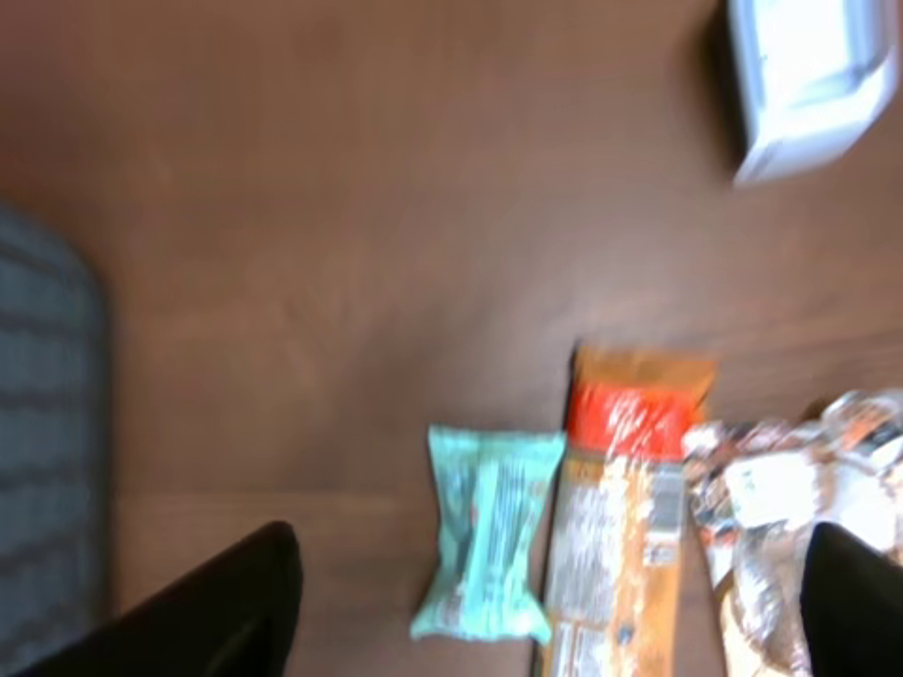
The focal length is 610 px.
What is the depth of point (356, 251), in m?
0.411
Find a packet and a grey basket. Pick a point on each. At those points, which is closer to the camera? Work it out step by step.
Packet: at (493, 467), depth ≈ 37.8 cm
Grey basket: at (25, 472), depth ≈ 29.1 cm
Compare the depths: 29.1 < 37.8
Closer: grey basket
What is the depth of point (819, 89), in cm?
37.4
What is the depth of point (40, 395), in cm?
30.5
